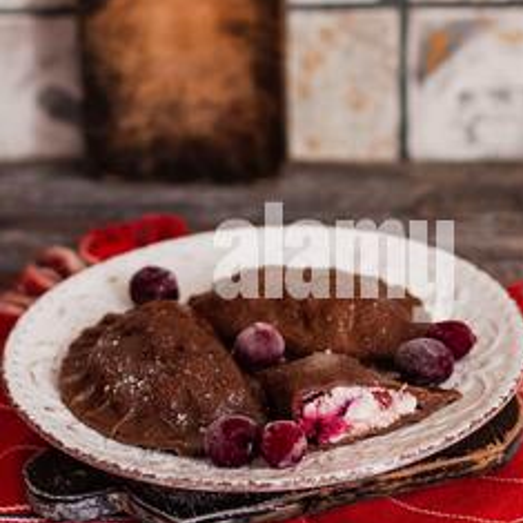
What's the depth to the chocolate dumpling seen at <319, 319>? I need it in cm. Roughly is fine. Format: JSON
=> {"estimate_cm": 96}
How long is the chocolate dumpling seen at <319, 319> from one end to the other? I need it in cm. Roughly is fine. Format: JSON
=> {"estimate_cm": 9}
